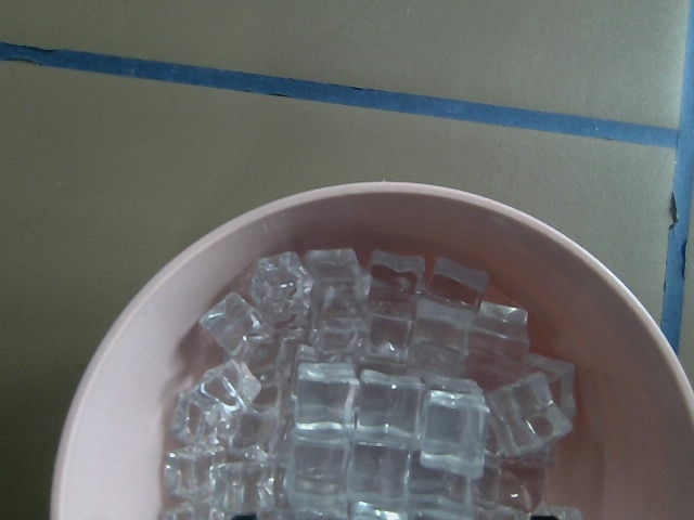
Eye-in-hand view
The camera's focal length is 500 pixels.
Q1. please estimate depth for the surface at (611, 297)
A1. 16.1 cm

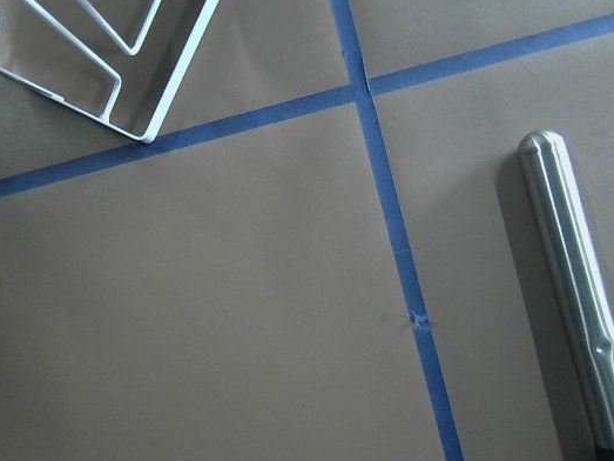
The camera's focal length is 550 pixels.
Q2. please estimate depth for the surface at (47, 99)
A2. 31.0 cm

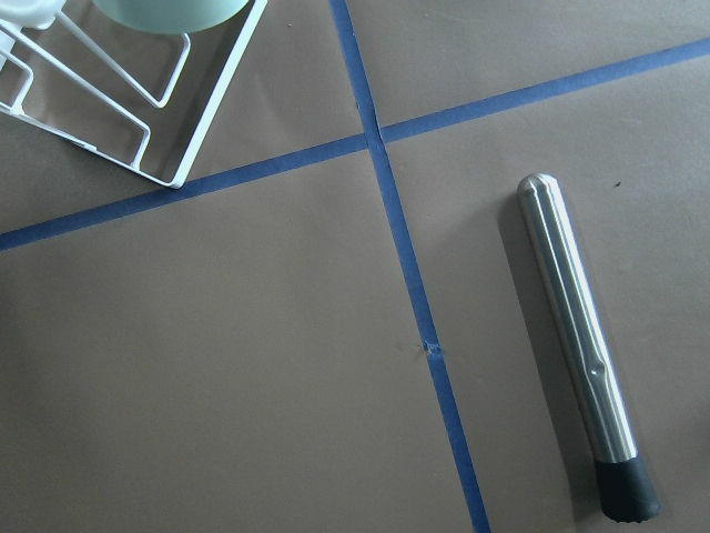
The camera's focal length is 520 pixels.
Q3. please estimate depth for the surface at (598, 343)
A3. 29.8 cm

